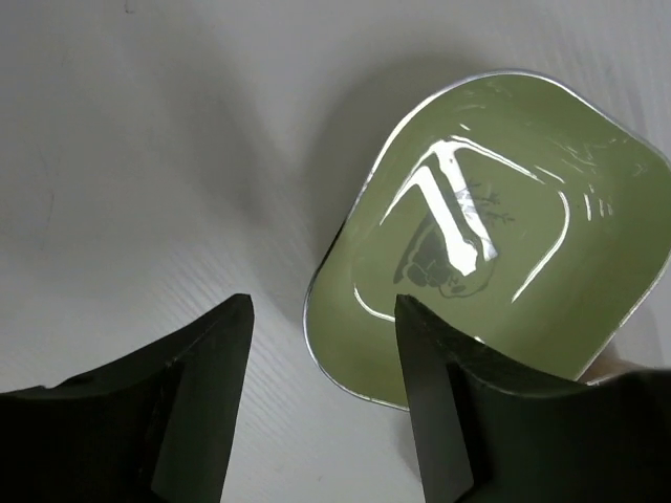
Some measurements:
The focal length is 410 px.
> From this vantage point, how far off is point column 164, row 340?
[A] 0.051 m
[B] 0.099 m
B
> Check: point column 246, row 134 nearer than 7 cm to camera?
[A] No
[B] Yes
A
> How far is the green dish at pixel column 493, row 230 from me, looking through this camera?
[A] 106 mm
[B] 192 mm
B
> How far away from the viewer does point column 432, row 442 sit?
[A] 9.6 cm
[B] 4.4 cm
A
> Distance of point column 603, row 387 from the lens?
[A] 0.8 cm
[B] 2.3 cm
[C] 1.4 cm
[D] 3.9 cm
D
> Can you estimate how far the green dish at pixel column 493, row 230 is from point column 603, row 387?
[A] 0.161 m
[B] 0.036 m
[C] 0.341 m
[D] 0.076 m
A
